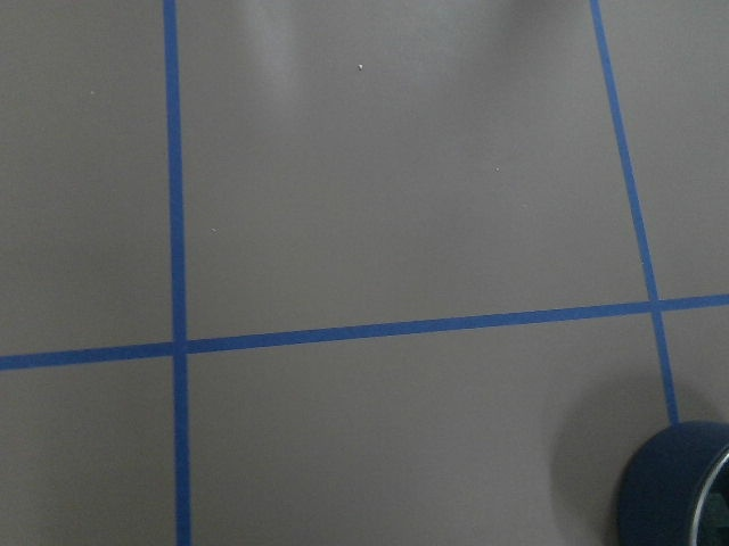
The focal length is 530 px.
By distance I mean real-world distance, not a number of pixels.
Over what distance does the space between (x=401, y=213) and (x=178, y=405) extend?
0.226 metres

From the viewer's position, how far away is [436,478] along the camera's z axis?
40.6 cm

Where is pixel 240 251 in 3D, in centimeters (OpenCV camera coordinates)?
(-9.5, -1.8, 40.6)

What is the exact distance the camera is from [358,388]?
406 mm

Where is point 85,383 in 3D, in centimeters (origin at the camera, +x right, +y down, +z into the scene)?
(-19.6, 7.7, 37.1)

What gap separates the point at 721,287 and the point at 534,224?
0.621ft

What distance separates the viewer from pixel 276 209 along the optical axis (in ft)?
1.366

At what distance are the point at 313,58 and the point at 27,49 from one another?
0.219 meters

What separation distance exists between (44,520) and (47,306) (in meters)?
0.145

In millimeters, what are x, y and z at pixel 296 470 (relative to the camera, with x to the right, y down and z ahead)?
(-50, 143, 387)

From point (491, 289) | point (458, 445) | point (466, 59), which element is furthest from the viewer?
point (466, 59)

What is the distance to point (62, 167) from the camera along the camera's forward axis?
0.391 metres

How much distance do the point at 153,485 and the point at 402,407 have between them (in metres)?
0.187

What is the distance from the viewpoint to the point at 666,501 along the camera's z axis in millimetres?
374

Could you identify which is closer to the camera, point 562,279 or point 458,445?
point 458,445

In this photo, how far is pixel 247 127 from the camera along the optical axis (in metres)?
0.423

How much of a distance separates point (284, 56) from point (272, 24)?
30 mm

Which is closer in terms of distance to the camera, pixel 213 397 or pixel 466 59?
pixel 213 397

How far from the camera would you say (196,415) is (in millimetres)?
381

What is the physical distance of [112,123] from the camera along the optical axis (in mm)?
403

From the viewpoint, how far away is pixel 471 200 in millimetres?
449

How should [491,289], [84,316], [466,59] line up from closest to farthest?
1. [84,316]
2. [491,289]
3. [466,59]

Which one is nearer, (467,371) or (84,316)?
(84,316)
